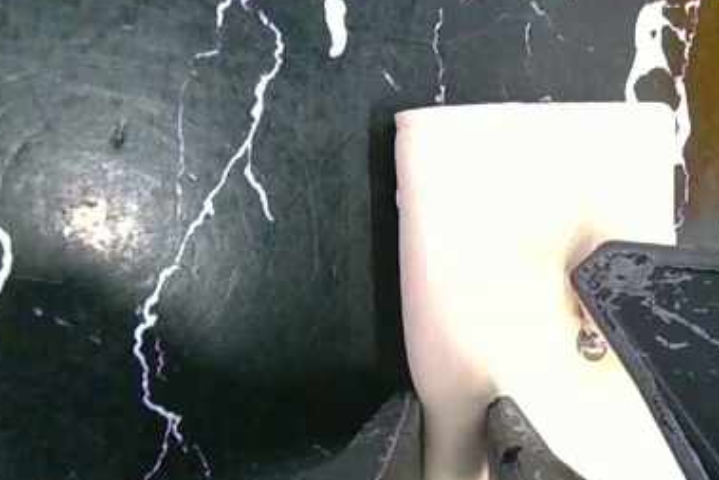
(1) Left/right offset of the card holder at <515, 217> with respect to the end effector, in cm? Digits only. Positive means right.
Solution: +1.2
(2) Would a 4 centimetres advance of the TCP along its approach vector fall short of the card holder at <515, 217>?
Solution: No.
